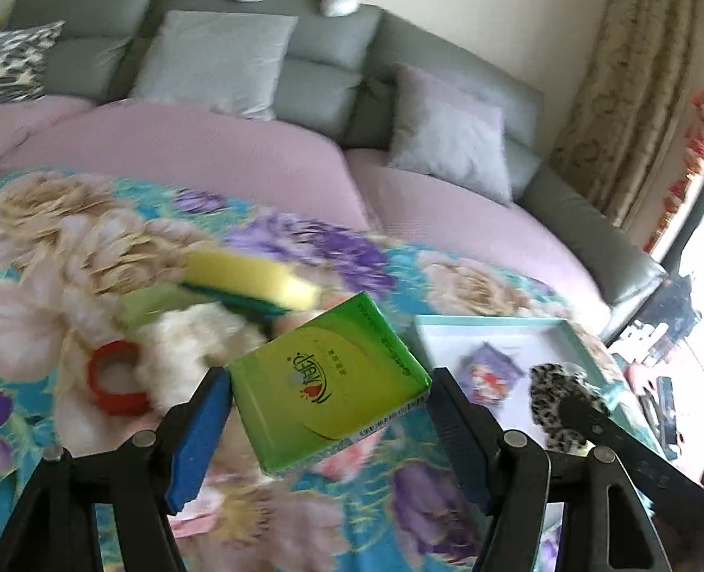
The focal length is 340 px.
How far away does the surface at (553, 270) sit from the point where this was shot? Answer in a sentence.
The depth is 69.2 cm.
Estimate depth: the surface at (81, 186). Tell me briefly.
Somewhere near 31.6 cm.
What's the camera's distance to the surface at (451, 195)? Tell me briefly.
Approximately 77.2 cm.
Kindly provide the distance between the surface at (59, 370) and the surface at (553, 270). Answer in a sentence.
They're about 87.2 cm apart.
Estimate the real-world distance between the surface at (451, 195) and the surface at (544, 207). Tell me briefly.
Around 56.1 cm.
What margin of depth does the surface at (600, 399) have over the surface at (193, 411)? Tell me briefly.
Close to 9.2 cm.
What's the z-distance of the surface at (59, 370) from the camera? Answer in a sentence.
It's about 16.3 cm away.
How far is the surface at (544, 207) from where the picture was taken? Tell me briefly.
Close to 106.7 cm.
